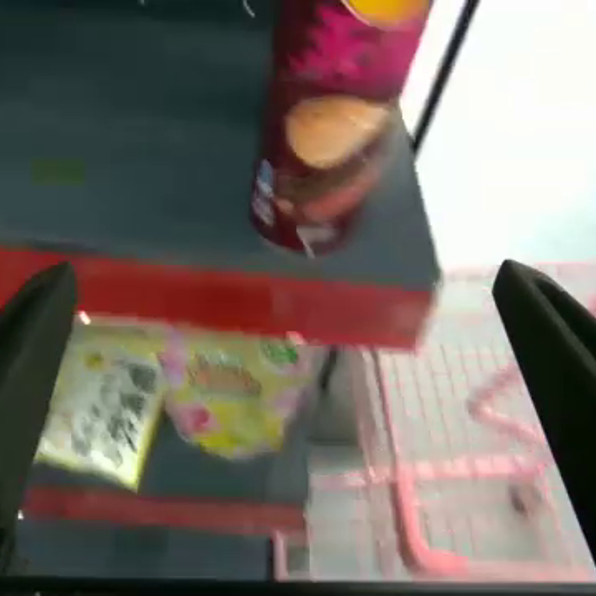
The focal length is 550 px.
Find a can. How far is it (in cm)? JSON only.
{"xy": [345, 40], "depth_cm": 21.3}
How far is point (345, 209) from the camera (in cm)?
28.6
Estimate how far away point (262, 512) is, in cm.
63.1
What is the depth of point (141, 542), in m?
0.951
